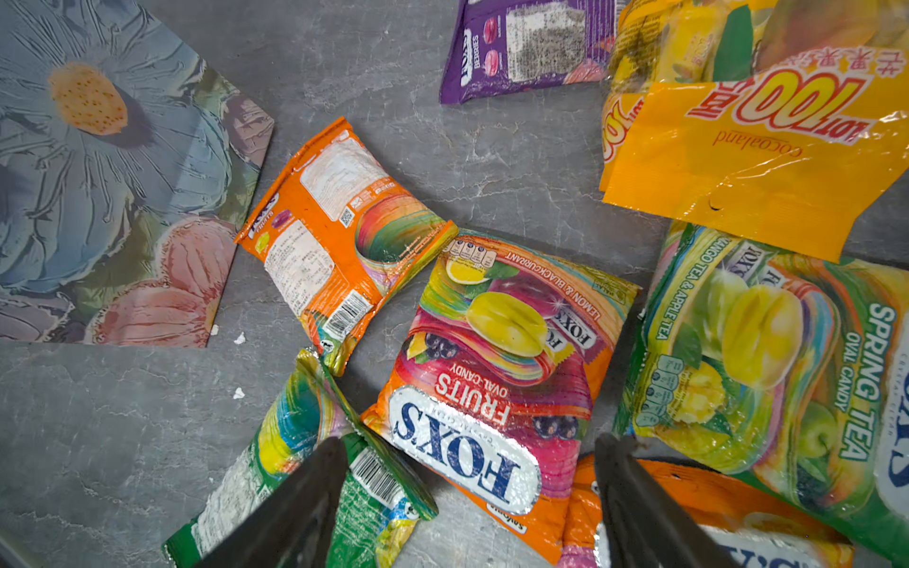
<question>Compare the green packet seen at <768, 383> and the orange packet seen at <342, 235>: which one is closer to the gripper's fingertips?
A) the orange packet B) the green packet</question>
<answer>B) the green packet</answer>
<question>When the green packet seen at <768, 383> is moved to the purple packet seen at <522, 44>, is the motion up or down in the image?
A) down B) up</question>
<answer>B) up</answer>
<question>which way should the gripper go, right or left, to give the purple packet seen at <522, 44> more room?
A) left B) right</question>
<answer>A) left</answer>
<question>If someone dragged the green packet seen at <768, 383> to the purple packet seen at <522, 44>, would that drag bring the object closer to the camera or farther from it?
A) closer B) farther</question>
<answer>B) farther</answer>
